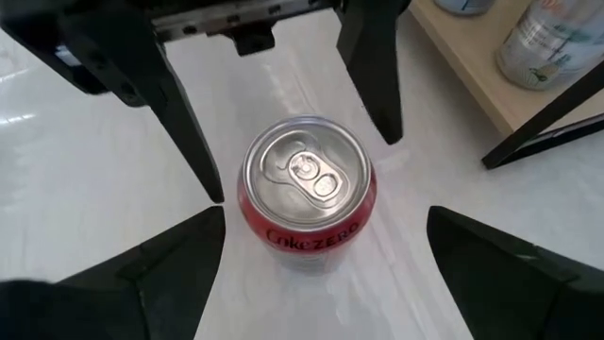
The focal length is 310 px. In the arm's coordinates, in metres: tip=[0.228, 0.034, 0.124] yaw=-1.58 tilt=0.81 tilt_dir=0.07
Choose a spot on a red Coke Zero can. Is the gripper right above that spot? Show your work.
Red Coke Zero can: at (307, 193)
Spot straight below the gripper: (329, 227)
Offset right in the picture: about -0.008 m
Offset up in the picture: about 0.014 m
Picture right, in the arm's axes = (cos(yaw), sin(yaw)) = (cos(-1.58), sin(-1.58)) = (-0.009, -1.000)
Picture up, in the arm's axes = (-sin(yaw), cos(yaw)) = (1.000, -0.009)
Move = offset right * picture right + offset up * picture up = -0.008 * (-0.009, -1.000) + 0.014 * (1.000, -0.009) = (0.014, 0.008) m
Target = tip + move = (0.228, 0.034) + (0.014, 0.008) = (0.242, 0.042) m
Length of the move = sqrt(0.014^2 + 0.008^2) = 0.016 m
Lined up (within 0.02 m)? 0.016 < 0.02, so yes
